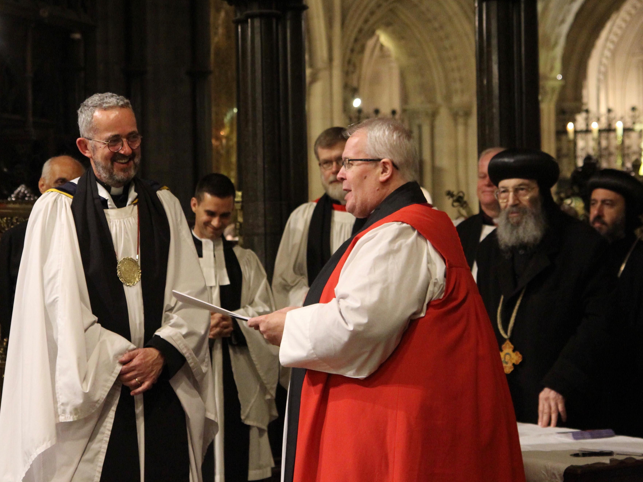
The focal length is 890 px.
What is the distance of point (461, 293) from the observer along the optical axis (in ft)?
8.39

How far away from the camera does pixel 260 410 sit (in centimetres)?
435

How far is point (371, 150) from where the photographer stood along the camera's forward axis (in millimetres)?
2666

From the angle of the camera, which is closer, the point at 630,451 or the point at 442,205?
the point at 630,451

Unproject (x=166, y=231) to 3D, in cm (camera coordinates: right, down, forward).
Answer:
(-57, -3, 330)

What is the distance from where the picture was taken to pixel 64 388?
2.87 metres

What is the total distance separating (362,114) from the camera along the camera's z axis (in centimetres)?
1496

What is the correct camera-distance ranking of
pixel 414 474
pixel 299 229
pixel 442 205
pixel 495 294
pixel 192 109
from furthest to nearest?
pixel 442 205 > pixel 192 109 > pixel 299 229 > pixel 495 294 > pixel 414 474

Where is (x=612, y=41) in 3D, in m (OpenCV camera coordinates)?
(7.19, -4.92, 22.05)

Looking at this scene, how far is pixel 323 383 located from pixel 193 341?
72 centimetres

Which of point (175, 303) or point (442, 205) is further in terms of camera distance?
point (442, 205)

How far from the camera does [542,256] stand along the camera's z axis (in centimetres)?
368

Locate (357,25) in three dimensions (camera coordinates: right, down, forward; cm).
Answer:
(60, -358, 1489)

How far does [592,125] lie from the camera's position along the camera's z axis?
20865mm

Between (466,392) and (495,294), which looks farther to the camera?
(495,294)

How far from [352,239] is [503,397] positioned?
0.64 metres

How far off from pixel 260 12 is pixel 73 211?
3096mm

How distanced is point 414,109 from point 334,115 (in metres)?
3.37

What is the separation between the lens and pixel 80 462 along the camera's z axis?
2.96m

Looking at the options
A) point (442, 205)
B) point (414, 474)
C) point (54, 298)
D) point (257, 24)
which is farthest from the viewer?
point (442, 205)

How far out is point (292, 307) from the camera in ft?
9.28

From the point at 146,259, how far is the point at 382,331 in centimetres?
111

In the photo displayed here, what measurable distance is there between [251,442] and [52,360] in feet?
5.27
